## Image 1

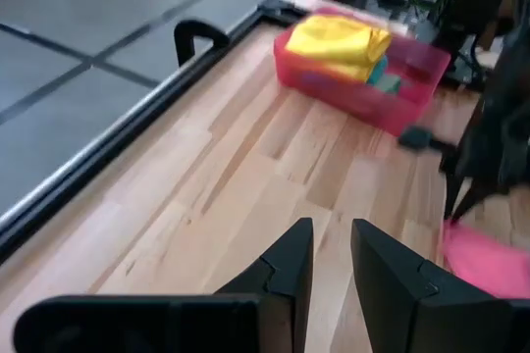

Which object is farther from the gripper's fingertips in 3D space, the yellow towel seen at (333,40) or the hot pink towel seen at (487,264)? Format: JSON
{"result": "yellow towel"}

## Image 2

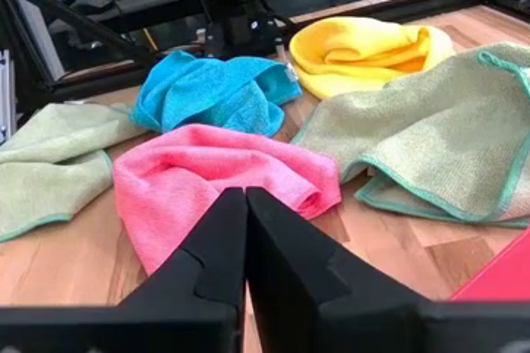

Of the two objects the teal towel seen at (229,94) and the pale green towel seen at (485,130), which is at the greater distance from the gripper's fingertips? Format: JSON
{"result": "teal towel"}

